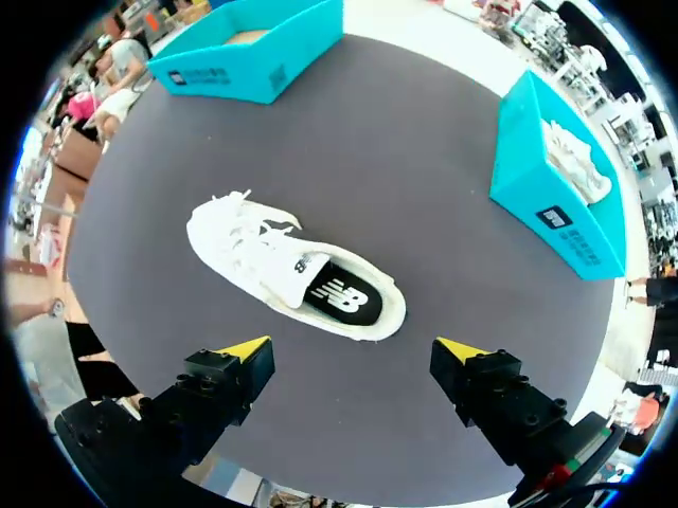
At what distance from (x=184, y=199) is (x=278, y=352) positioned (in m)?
0.289

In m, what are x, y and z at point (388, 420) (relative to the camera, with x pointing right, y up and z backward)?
(0.052, -0.243, -0.273)

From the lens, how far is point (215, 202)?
224 mm

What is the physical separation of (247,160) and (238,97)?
162 mm

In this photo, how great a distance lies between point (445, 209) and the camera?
0.307 metres

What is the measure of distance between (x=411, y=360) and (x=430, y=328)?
0.052 metres

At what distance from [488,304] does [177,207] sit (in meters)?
0.530

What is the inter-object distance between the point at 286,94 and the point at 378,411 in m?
0.548

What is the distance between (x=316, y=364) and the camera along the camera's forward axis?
0.276 metres

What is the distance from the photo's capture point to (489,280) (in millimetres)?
302

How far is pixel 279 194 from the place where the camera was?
0.962 feet

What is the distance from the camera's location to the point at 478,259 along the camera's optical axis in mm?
303

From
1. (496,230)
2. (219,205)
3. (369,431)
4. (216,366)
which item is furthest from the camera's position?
(496,230)

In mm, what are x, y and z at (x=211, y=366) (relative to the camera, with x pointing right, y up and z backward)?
(-52, -39, -63)

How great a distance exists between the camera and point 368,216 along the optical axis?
0.298m

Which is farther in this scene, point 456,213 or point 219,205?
point 456,213

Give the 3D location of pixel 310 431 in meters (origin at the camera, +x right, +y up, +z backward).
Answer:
(-0.066, -0.262, -0.264)

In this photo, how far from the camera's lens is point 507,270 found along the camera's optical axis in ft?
1.003

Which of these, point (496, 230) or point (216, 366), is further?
point (496, 230)

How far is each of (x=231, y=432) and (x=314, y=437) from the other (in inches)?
5.86

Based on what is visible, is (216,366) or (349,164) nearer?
(216,366)

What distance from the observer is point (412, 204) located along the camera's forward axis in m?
0.304

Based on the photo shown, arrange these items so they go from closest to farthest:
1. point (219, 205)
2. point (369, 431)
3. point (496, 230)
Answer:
point (219, 205), point (369, 431), point (496, 230)
